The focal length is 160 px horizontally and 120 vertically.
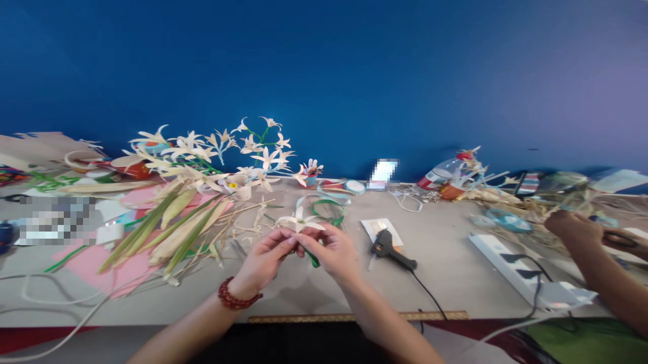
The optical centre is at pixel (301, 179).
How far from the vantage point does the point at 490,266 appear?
407 mm

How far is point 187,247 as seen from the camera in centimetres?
34.9

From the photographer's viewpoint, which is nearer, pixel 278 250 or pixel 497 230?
pixel 278 250

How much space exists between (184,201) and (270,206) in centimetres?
25.0

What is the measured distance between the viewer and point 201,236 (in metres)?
0.40

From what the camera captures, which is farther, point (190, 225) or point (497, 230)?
point (497, 230)

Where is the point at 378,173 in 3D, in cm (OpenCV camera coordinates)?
(26.9, -3.0, 55.6)

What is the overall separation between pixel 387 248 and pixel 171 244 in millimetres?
504

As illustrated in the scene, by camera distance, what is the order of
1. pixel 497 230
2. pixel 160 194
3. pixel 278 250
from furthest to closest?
1. pixel 497 230
2. pixel 160 194
3. pixel 278 250

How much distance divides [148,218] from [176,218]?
0.06 m

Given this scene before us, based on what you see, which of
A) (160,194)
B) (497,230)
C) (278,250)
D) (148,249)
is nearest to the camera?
(278,250)

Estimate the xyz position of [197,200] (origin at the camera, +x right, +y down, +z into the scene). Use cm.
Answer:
(-32.4, 8.4, 48.9)

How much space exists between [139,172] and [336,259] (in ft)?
2.25

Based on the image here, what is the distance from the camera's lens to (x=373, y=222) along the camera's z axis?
1.528 feet

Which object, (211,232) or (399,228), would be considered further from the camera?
(399,228)

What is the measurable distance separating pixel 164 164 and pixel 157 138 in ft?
0.21

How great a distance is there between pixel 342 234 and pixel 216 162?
1.313ft

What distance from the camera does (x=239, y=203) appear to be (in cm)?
49.5

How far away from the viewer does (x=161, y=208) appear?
428mm

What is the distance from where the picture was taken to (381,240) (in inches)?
16.22

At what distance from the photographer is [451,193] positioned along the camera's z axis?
57.4 centimetres

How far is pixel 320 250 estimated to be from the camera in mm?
232

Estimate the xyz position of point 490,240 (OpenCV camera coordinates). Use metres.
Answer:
(0.539, 0.229, 0.453)
